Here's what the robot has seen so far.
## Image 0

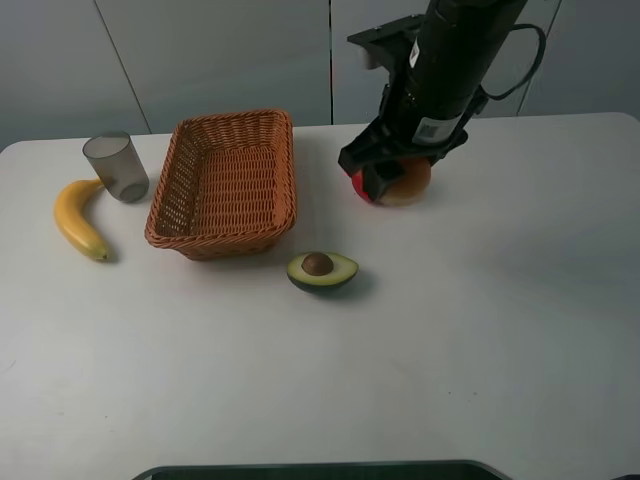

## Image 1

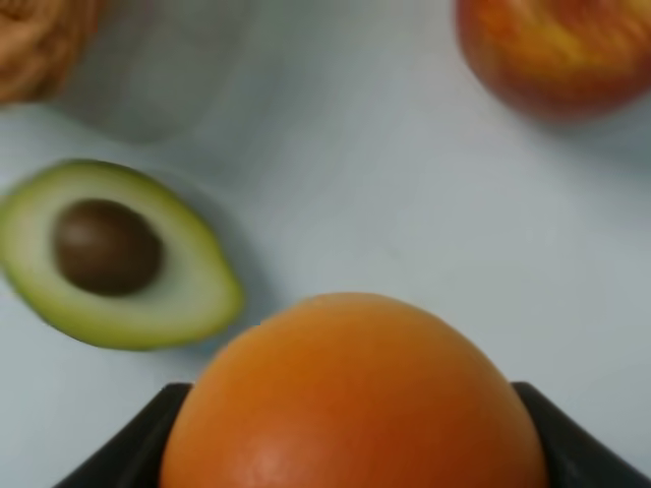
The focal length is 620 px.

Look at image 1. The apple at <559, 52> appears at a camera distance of 19.5 cm.
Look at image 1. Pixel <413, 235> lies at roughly 27.1 cm from the camera.
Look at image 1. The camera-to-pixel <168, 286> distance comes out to 24.6 cm.
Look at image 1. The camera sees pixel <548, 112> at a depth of 21.9 cm.
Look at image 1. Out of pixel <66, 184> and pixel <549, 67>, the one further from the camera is pixel <66, 184>.
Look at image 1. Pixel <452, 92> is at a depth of 26.2 cm.
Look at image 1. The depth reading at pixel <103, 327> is 24.2 cm.
